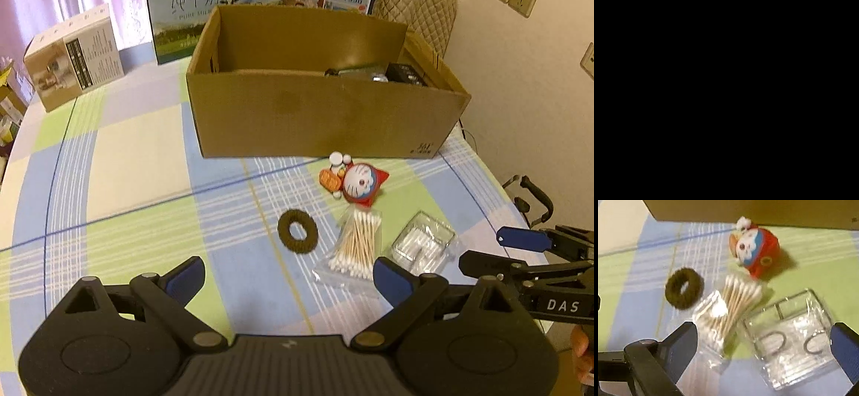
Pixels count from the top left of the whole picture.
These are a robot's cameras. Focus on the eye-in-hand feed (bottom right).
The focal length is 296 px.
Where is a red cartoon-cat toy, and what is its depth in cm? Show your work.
Location: (757, 249)
Endpoints: (737, 261), (766, 229)
Size in the image = √((766 − 737)² + (261 − 229)²) = 43 px
Real size ≈ 4.4 cm
Distance from the camera = focal length × real size / size in the image = 296 × 4.4 / 43 = 30.3 cm
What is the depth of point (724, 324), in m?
0.27
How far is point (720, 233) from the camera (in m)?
0.38
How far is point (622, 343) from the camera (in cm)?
29.7
